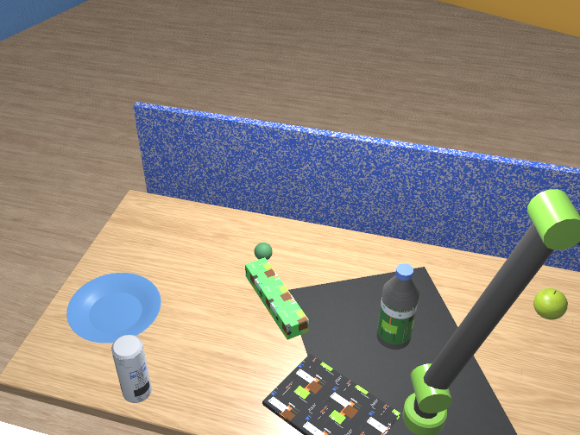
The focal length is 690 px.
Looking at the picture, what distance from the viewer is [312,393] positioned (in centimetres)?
123.5

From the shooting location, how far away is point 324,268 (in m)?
1.487

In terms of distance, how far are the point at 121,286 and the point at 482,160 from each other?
0.813m

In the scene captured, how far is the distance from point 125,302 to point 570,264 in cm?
100.7

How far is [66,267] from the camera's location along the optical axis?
2368mm

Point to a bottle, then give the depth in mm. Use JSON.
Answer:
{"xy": [398, 309], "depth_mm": 1252}

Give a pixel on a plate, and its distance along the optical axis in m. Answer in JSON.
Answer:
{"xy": [113, 307], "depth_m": 1.390}

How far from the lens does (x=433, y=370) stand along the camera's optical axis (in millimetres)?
1112

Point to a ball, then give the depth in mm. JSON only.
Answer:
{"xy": [263, 251], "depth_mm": 1476}

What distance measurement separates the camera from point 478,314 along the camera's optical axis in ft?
3.352

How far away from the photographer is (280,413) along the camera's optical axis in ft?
3.943

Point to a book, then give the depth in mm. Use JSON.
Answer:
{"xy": [328, 403], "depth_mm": 1219}

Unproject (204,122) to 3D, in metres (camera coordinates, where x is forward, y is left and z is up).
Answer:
(1.623, 0.201, 0.225)

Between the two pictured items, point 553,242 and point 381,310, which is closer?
point 553,242

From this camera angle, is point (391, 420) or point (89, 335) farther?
point (89, 335)

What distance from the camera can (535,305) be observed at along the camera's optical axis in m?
1.378

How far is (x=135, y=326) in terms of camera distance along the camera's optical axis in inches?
53.06

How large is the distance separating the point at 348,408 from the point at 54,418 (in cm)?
107.0

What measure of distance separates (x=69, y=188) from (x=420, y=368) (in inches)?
75.84

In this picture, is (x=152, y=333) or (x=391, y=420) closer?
(x=391, y=420)

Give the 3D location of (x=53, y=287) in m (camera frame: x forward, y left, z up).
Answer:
(2.297, 0.797, -0.238)
